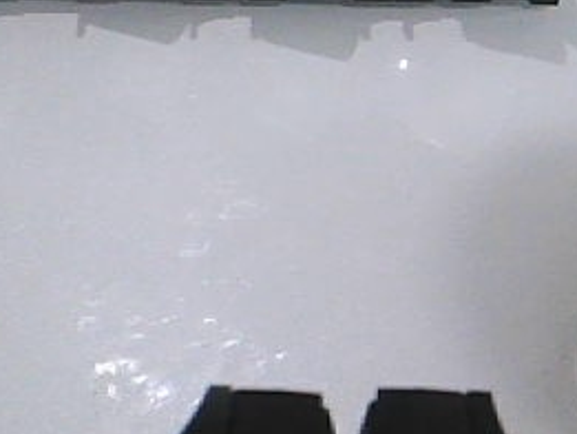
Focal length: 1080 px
I want to know how far point (47, 226) is from the camera. In inches, please.
Answer:
20 inches.
How far is point (410, 80) located from point (147, 393), in inches?
Answer:
9 inches.
Next, the distance between point (343, 218) and point (549, 397). In inches, please.
Answer:
5 inches.
What's the depth of point (264, 295) in this frame, in inches?
Answer:
19 inches.
